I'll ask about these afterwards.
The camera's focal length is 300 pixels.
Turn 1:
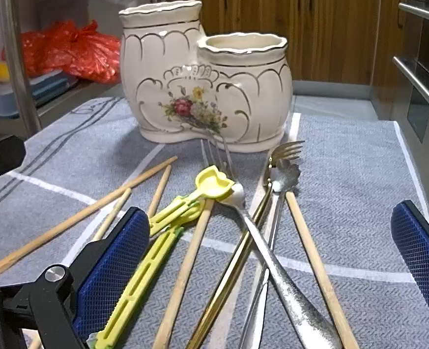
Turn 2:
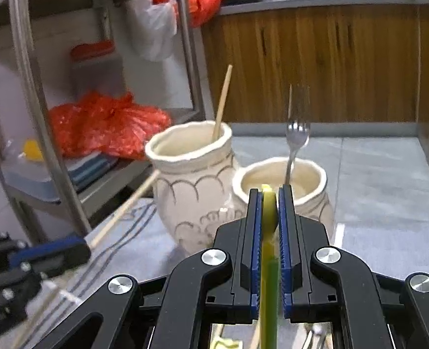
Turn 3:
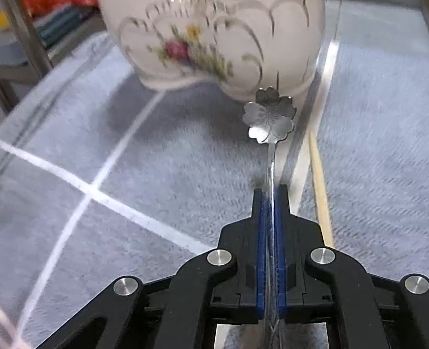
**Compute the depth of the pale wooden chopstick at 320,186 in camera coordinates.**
around 6.3 inches

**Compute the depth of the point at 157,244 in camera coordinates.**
around 6.5 inches

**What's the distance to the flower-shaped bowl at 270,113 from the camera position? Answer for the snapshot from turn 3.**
around 5.6 inches

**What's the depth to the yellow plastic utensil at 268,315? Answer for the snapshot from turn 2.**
around 4.4 inches

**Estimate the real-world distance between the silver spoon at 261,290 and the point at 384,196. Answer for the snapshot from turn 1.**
around 4.9 inches

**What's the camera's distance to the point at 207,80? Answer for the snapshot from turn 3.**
around 9.3 inches

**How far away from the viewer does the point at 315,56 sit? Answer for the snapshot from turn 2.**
around 56.3 inches

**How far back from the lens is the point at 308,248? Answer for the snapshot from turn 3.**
around 3.3 inches

